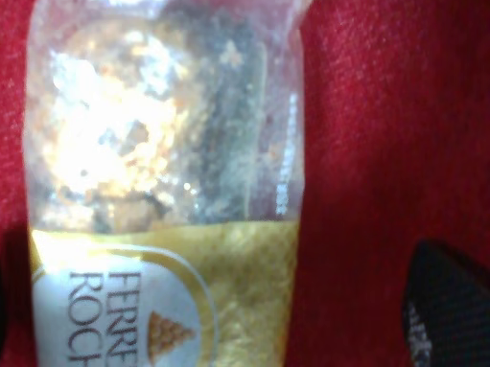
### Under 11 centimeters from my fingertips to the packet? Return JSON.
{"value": true}

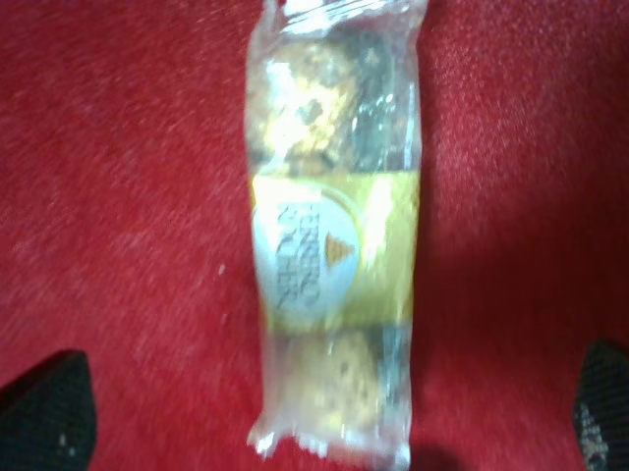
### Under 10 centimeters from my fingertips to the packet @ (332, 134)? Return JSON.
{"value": true}

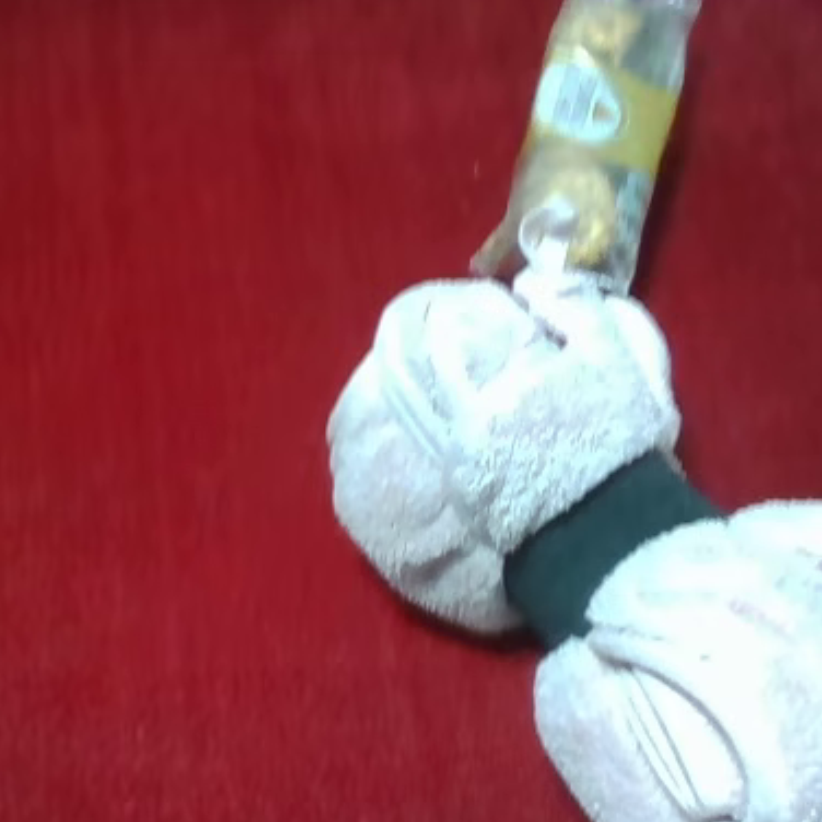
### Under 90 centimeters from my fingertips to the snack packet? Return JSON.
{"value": true}

